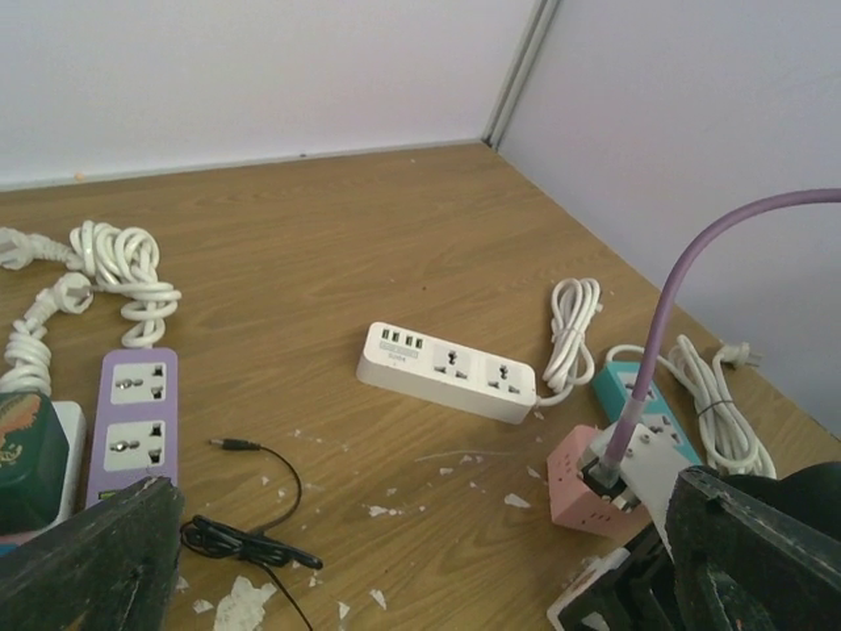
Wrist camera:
Tap the white power strip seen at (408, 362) on its right side, camera view. Does the white power strip end up farther or closer, relative to the dark green adapter?
1: closer 2: farther
Answer: 1: closer
Were the dark green adapter and the white power strip swapped, would the camera then see the dark green adapter to the right or left of the white power strip?
1: left 2: right
Answer: 2: right
A time-of-flight sensor at the camera times light round trips. Which gives the shorter round trip: the dark green adapter or the white power strip?
1: the dark green adapter 2: the white power strip
Answer: 1: the dark green adapter
